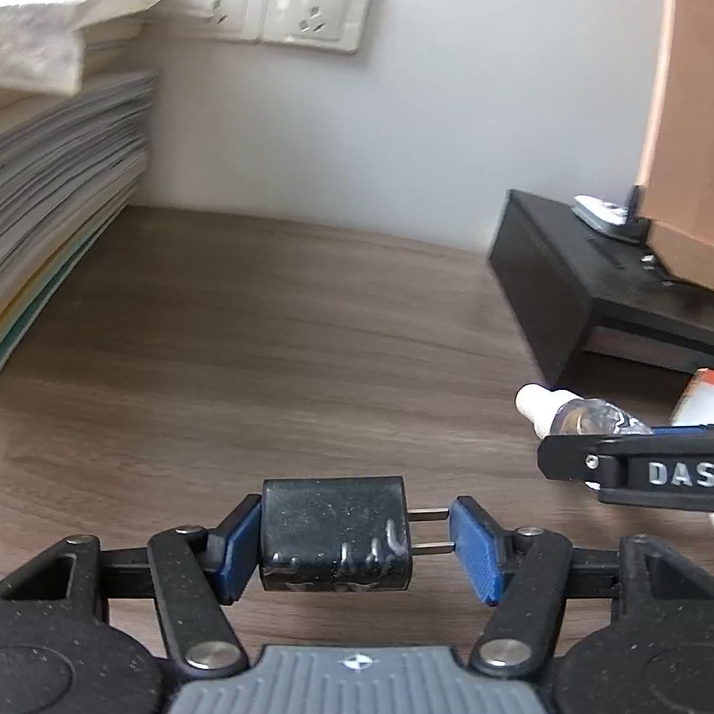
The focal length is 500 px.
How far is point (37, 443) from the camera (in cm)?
20.4
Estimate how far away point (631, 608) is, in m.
0.066
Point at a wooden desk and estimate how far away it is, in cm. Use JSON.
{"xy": [264, 352], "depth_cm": 28.7}
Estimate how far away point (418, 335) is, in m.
0.330
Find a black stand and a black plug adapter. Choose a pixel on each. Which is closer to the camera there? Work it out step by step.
Black stand: at (630, 292), depth ≈ 28.4 cm
Black plug adapter: at (334, 535), depth ≈ 13.3 cm
Depths: 13.3 < 28.4
Answer: black plug adapter
